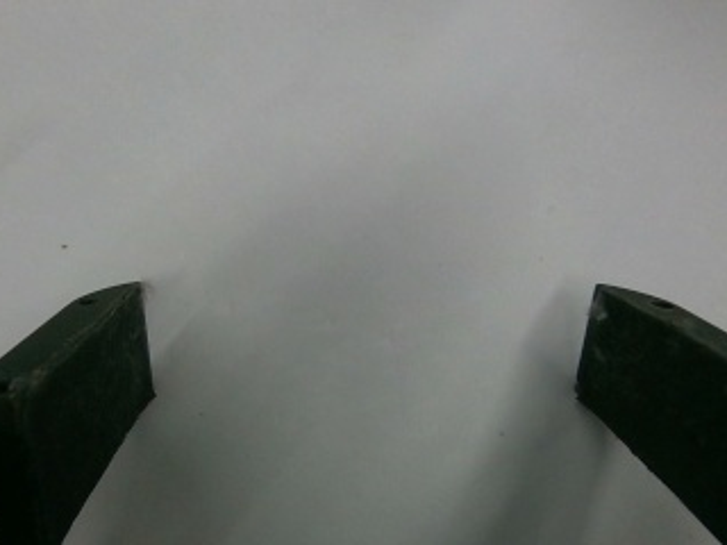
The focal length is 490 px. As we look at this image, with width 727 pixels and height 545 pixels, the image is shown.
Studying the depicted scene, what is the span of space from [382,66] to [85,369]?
0.107 m

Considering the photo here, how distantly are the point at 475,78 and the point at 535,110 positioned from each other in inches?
0.69

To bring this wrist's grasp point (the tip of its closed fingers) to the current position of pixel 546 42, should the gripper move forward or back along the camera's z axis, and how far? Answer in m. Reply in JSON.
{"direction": "forward", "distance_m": 0.027}

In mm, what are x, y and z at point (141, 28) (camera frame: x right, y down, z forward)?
(-63, -70, 135)

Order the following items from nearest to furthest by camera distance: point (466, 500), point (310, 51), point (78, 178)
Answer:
point (466, 500) < point (78, 178) < point (310, 51)

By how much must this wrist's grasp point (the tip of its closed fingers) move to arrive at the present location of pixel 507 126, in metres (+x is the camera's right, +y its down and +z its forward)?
(0.037, -0.045, 0.015)

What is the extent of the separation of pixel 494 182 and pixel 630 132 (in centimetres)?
4.0

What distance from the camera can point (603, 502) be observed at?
0.310 feet

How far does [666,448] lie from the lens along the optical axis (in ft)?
0.243

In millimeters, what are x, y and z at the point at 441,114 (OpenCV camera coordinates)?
(20, -40, 128)

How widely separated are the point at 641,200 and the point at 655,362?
60 mm

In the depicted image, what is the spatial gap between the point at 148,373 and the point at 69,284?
2.9cm

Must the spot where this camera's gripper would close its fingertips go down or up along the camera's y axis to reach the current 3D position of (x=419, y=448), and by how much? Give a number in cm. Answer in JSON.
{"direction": "down", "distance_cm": 2.6}

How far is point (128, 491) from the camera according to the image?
8.8 cm

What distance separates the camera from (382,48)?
137 mm

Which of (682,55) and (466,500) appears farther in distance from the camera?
(682,55)

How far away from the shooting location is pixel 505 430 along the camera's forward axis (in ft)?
0.323

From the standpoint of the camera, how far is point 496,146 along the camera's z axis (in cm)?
12.6

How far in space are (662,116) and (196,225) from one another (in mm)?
121

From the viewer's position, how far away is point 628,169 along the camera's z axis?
0.126 metres

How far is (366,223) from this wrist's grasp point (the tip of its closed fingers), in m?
0.019

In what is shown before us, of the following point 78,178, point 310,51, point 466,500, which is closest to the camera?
point 466,500

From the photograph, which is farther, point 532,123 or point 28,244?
point 532,123

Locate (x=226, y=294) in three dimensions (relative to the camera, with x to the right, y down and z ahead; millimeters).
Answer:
(-30, 5, 105)

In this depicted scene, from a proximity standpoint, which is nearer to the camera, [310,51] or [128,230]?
[128,230]

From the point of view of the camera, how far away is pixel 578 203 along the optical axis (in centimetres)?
12.1

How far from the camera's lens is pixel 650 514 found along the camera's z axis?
3.72 inches
